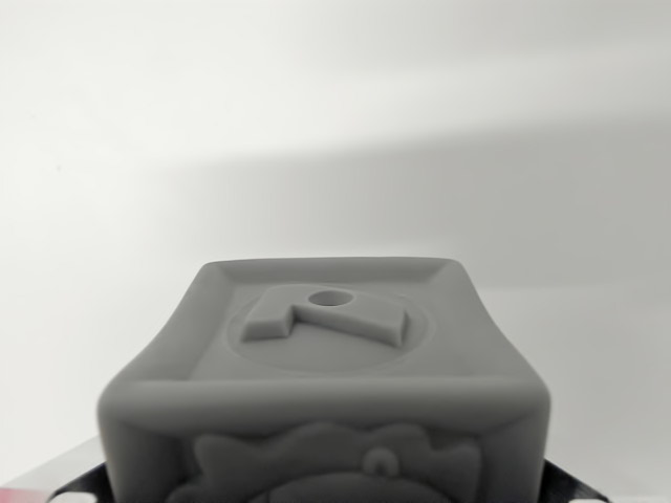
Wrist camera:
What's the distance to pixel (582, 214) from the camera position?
roughly 207 mm
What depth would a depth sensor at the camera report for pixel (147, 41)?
roughly 189 mm
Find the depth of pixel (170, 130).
roughly 198 mm
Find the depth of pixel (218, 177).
roughly 203 mm
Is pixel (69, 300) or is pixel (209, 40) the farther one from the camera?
pixel (69, 300)
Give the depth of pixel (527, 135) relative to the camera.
roughly 199 mm
